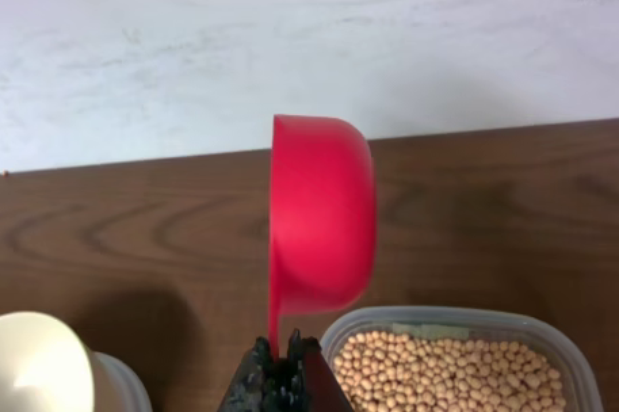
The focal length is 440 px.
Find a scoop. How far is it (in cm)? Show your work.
Pixel: (323, 187)
Endpoints: (321, 311), (324, 119)
Apparent size = √((324 - 321)² + (311 - 119)²) = 192 px
Real size ≈ 4.5 cm
Depth = focal length × real size / apparent size = 440 × 4.5 / 192 = 10.3 cm
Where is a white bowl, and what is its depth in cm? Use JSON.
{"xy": [19, 404], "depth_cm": 35.7}
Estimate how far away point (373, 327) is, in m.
0.30
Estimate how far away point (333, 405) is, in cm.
6.7
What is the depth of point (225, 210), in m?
0.47
